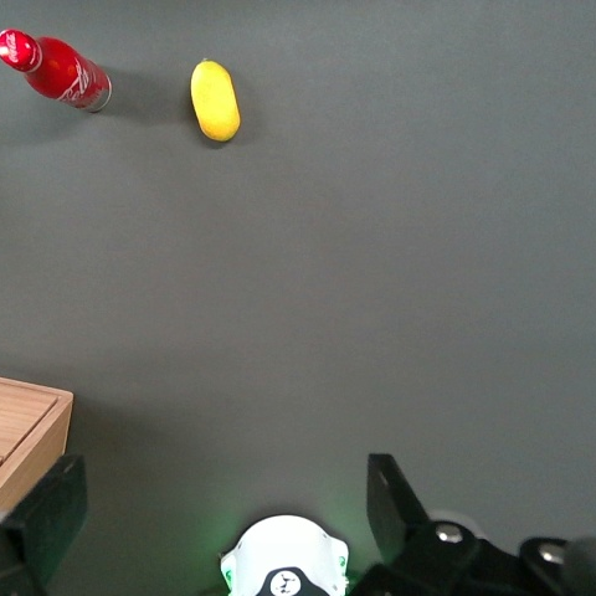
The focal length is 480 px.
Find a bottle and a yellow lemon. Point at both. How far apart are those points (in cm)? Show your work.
Bottle: pixel (56, 71), depth ≈ 42.3 cm
Yellow lemon: pixel (214, 99), depth ≈ 50.8 cm
Gap in the image plane ≈ 13.4 cm
Depth gap = 50.8 - 42.3 = 8.5 cm
Total distance = sqrt(gap in the image plane^2 + depth gap^2) = sqrt(13.4^2 + 8.5^2) = 15.9 cm
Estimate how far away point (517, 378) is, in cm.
64.5
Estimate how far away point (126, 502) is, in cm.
66.5
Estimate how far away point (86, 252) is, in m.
0.58
